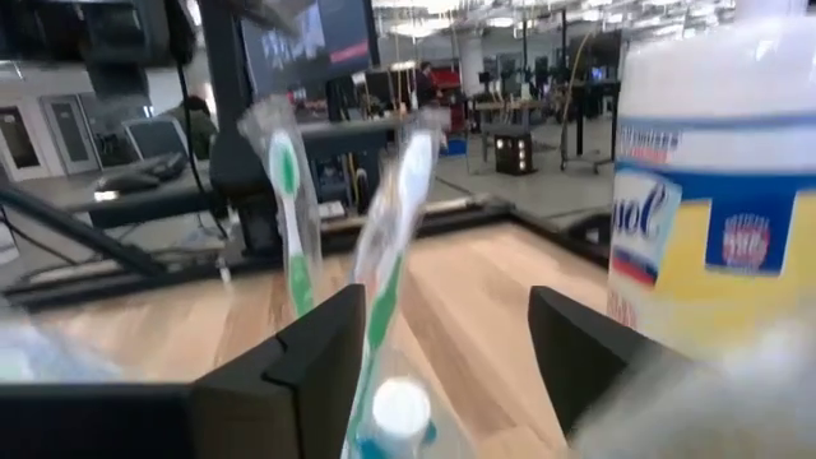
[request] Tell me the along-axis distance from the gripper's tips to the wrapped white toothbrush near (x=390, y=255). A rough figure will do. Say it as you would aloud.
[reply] three inches
